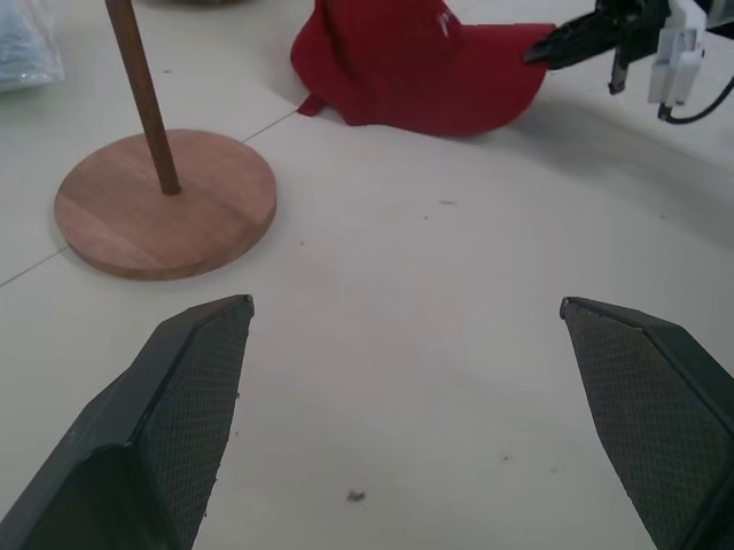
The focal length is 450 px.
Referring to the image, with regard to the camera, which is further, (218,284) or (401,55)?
(401,55)

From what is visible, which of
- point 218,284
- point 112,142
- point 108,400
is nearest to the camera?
point 108,400

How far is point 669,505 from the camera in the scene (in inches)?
2.62

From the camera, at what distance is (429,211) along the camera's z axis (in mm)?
319

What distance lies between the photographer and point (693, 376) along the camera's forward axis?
0.210 feet

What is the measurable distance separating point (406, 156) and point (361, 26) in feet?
0.372

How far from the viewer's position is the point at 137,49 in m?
0.223

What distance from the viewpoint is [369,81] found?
37.6cm

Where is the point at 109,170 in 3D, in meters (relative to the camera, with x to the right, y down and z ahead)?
(-0.171, -0.071, 0.296)

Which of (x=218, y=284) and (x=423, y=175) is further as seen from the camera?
(x=423, y=175)

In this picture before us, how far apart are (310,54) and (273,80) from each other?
1.67 inches

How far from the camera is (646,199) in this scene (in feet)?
1.163

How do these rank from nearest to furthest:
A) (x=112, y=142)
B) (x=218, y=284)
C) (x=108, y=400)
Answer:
(x=108, y=400) → (x=218, y=284) → (x=112, y=142)

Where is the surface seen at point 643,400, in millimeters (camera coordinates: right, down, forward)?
(44, 20, 72)

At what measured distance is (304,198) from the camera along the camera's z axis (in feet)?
1.032

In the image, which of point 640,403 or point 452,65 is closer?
point 640,403

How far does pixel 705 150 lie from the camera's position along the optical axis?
0.410 meters

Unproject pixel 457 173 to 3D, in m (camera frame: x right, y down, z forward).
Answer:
(0.069, -0.081, 0.353)

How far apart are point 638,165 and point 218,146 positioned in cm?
34.1

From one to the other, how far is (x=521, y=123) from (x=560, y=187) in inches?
3.52

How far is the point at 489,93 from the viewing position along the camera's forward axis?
15.31 inches

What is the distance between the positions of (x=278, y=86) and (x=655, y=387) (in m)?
0.401
